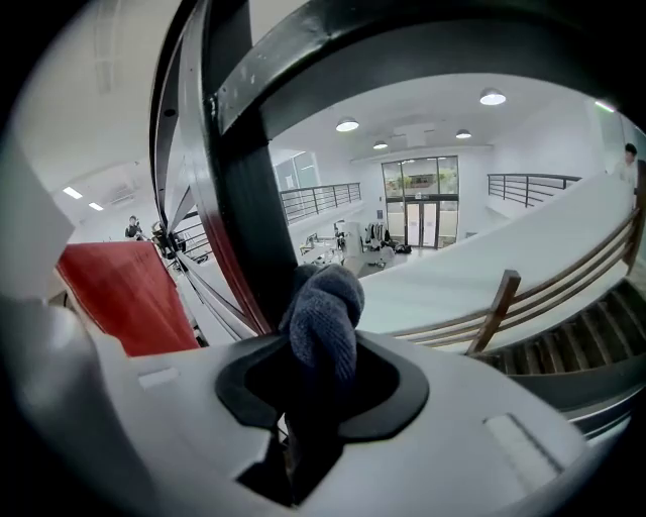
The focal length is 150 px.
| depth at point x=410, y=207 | 263.2 in. |
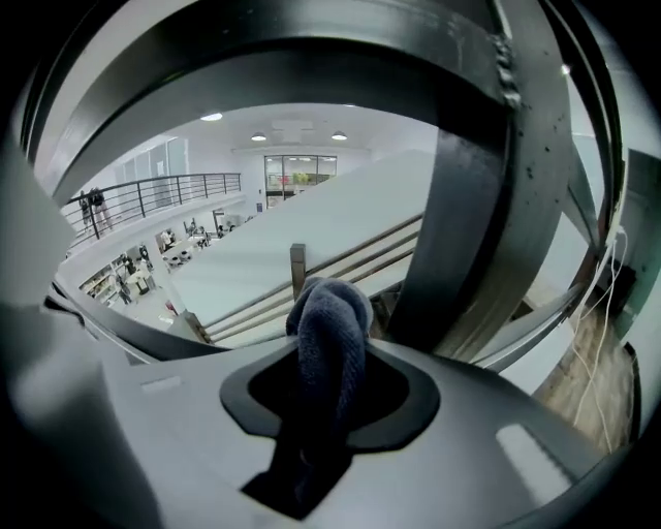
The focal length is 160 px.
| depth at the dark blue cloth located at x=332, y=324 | 3.1 in. |
